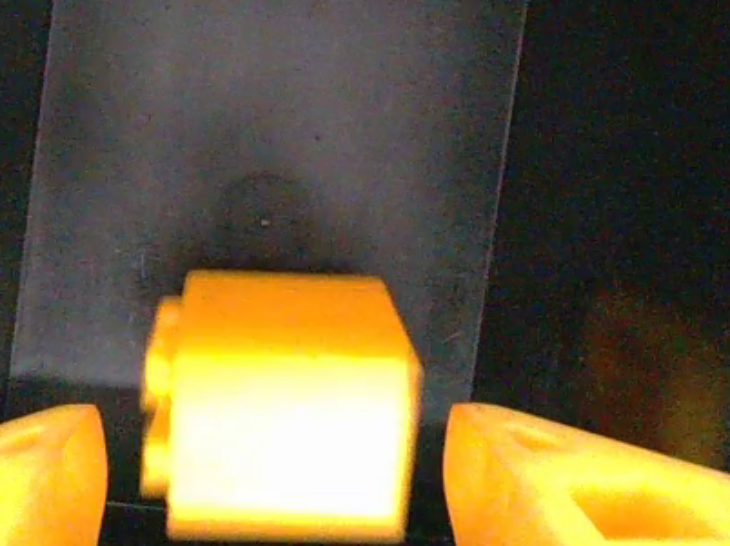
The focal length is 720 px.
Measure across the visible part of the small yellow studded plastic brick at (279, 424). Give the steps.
Real size ≈ 4.6 cm
Endpoints: (276, 540), (285, 274)
Size in pixels = √((285 − 276)² + (540 − 274)²) = 266 px
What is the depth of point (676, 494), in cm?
6.7
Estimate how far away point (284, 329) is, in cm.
11.1
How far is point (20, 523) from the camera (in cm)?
6.4
